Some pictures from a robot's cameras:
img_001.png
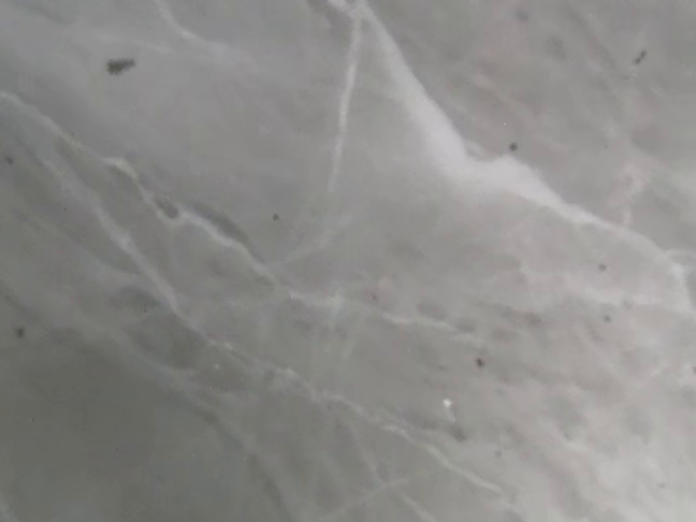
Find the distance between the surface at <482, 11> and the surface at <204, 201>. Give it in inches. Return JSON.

{"answer_in": 1.9}

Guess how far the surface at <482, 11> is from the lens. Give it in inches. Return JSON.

{"answer_in": 4.4}

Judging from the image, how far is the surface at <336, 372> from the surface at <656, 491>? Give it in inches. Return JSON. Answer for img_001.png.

{"answer_in": 2.0}

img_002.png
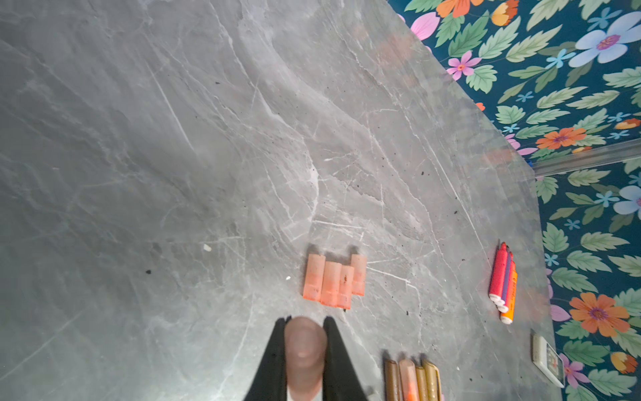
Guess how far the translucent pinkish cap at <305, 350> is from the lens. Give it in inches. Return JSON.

{"answer_in": 2.9}

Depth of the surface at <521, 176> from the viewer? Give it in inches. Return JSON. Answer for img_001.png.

{"answer_in": 4.3}

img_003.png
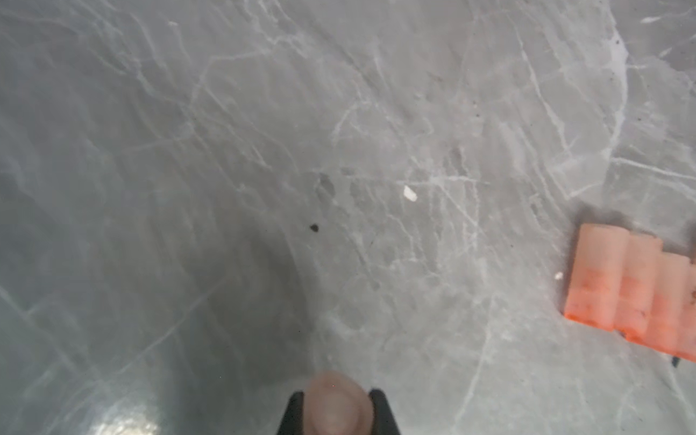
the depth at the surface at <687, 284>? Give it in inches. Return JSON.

{"answer_in": 5.7}

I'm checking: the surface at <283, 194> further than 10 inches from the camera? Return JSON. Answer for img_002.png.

{"answer": false}

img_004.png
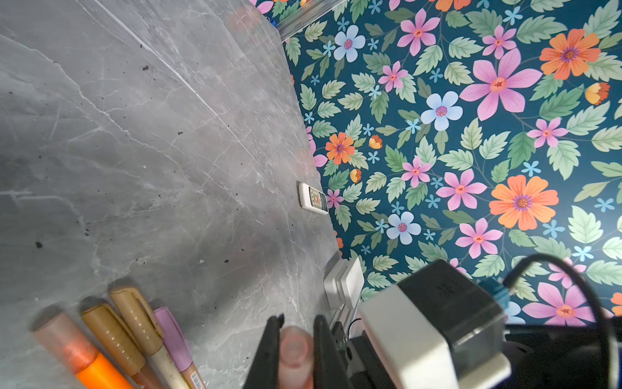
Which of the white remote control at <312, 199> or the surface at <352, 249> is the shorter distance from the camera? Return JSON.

{"answer": "white remote control at <312, 199>"}

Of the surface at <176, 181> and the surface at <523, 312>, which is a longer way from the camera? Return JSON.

{"answer": "surface at <523, 312>"}

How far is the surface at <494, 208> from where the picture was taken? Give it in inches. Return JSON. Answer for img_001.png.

{"answer_in": 4.2}

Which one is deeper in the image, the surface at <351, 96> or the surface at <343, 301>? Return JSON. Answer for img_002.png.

{"answer": "surface at <351, 96>"}

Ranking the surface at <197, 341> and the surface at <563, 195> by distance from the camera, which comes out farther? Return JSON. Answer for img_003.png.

{"answer": "surface at <563, 195>"}

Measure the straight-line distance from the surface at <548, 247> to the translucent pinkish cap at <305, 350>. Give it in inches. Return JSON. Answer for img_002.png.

{"answer_in": 34.9}

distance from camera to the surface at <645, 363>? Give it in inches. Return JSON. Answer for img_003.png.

{"answer_in": 6.0}

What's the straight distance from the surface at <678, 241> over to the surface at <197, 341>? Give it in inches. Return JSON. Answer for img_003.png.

{"answer_in": 7.8}

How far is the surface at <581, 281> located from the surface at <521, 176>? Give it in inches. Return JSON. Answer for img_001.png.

{"answer_in": 0.7}

